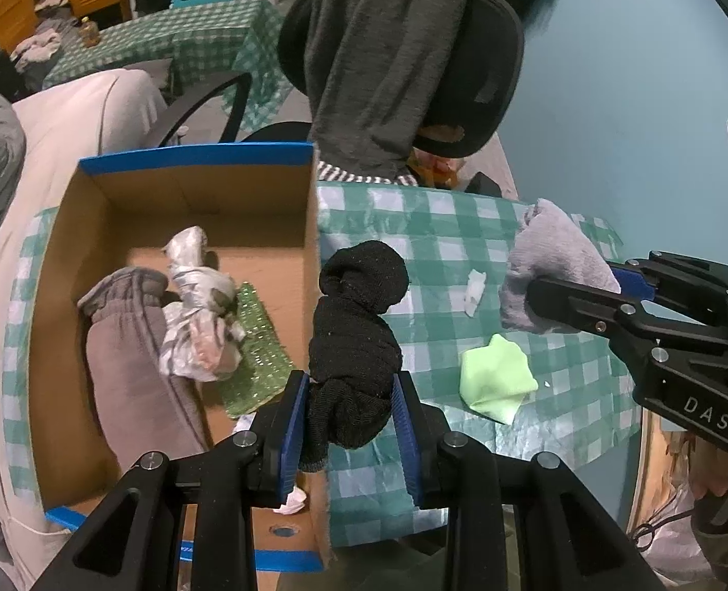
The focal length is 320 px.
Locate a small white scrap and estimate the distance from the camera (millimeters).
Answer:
[474, 285], 338 millimeters

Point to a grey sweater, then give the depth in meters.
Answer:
(391, 53), 0.447 meters

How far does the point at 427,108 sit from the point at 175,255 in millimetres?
511

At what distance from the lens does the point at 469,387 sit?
0.295 meters

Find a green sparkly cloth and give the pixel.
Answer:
(254, 352)

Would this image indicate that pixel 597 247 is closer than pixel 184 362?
No

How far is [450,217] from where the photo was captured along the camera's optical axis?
37.4 centimetres

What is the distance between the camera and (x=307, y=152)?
8.96 inches

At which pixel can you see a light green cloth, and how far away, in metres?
(496, 378), 0.302 metres

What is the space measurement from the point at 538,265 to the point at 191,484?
0.488 ft

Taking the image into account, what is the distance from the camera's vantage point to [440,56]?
0.428 m

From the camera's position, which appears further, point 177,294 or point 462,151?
point 462,151

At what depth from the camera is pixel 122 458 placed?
0.194 m

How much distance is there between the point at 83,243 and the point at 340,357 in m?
0.278

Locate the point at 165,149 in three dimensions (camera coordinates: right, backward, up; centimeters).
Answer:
(-15.8, -19.8, 11.9)

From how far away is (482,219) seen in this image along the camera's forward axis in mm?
386

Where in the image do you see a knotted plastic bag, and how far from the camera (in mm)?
(198, 305), 234 mm

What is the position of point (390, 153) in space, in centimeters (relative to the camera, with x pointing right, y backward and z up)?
(5.8, -60.4, 29.4)

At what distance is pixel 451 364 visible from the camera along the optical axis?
321mm

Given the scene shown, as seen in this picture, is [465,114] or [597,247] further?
[465,114]

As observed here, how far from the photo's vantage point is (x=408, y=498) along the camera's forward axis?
0.271 meters

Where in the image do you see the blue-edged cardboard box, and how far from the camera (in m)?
[195, 156], 0.213 m

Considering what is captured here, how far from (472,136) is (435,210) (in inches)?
10.61
